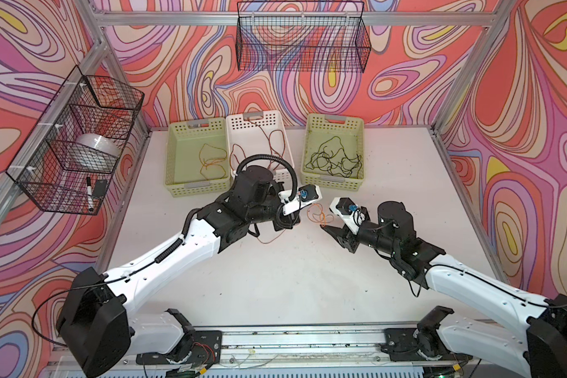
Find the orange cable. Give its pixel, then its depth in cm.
(214, 164), 109.7 cm
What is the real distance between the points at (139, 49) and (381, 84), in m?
0.862
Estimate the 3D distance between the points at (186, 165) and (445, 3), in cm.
98.7
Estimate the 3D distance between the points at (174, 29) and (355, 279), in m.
0.935
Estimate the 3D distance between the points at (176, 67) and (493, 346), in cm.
110.6
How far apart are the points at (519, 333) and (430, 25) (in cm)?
87.5
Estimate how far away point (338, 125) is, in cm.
119.8
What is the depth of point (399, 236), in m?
0.633
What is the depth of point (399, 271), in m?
0.635
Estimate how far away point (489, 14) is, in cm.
93.7
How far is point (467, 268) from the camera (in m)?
0.553
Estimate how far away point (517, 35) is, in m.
0.877
